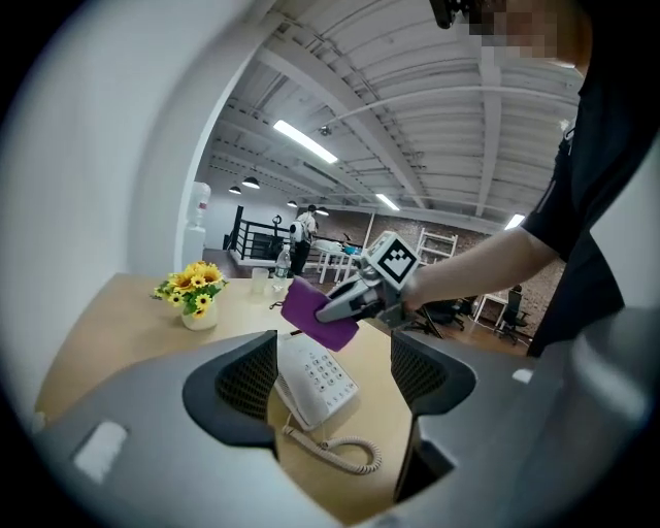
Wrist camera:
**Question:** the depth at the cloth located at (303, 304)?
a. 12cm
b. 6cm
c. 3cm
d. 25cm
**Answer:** d.

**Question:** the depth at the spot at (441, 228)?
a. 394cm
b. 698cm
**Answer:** a.

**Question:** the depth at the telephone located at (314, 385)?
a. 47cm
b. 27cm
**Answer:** b.

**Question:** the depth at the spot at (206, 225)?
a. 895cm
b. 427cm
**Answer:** b.

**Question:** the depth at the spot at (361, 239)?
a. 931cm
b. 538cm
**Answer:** b.

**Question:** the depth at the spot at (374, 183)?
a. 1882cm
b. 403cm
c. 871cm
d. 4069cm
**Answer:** b.

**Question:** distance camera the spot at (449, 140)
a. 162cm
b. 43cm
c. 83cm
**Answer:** a.

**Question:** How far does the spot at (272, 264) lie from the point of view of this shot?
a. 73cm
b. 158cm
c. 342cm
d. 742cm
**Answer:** c.

